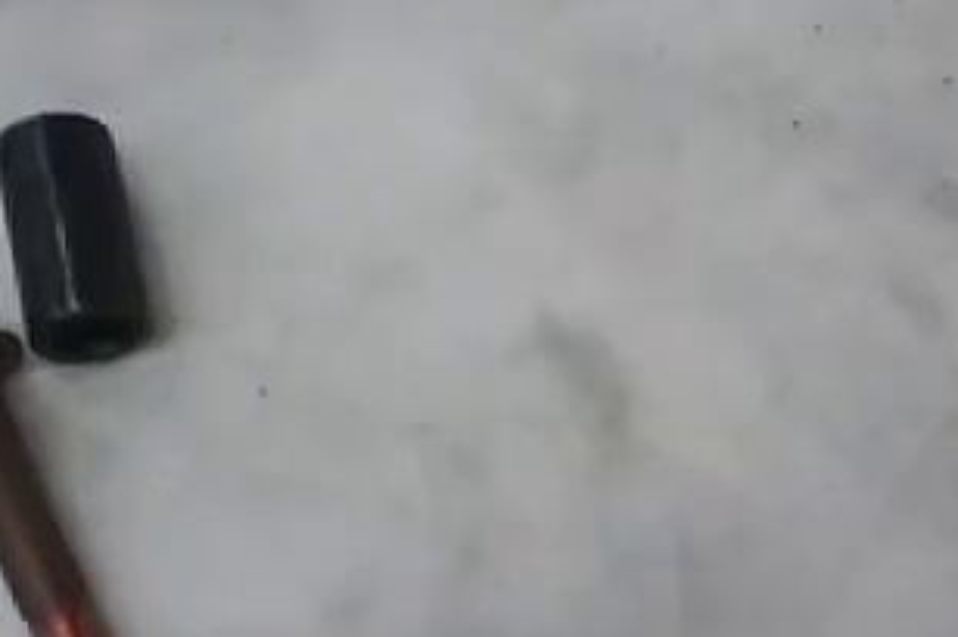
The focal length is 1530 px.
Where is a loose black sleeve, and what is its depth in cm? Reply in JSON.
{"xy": [66, 240], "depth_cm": 21.6}
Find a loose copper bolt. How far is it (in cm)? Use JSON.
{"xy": [23, 557], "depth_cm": 20.5}
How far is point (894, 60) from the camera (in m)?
0.268
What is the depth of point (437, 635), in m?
0.217
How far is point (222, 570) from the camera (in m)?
0.216
